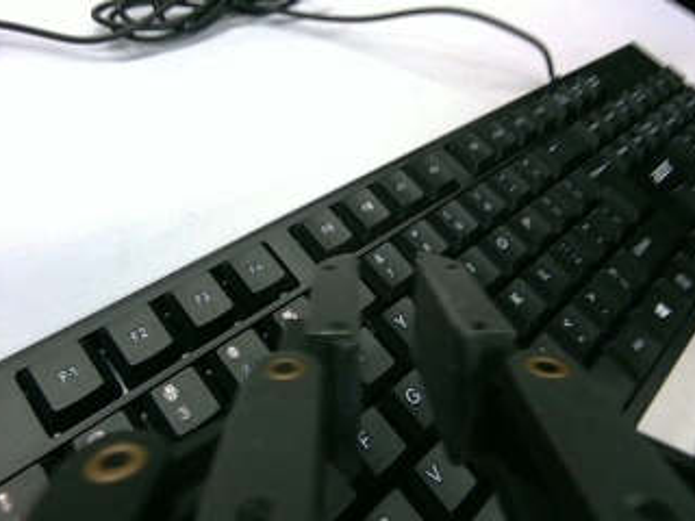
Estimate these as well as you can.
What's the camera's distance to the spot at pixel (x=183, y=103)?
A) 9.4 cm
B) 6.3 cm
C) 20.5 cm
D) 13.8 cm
C) 20.5 cm
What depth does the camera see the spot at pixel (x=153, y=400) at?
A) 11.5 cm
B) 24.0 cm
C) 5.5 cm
A) 11.5 cm
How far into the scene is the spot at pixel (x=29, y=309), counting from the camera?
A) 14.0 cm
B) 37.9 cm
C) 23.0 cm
A) 14.0 cm
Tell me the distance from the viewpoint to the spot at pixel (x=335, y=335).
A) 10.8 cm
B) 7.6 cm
B) 7.6 cm
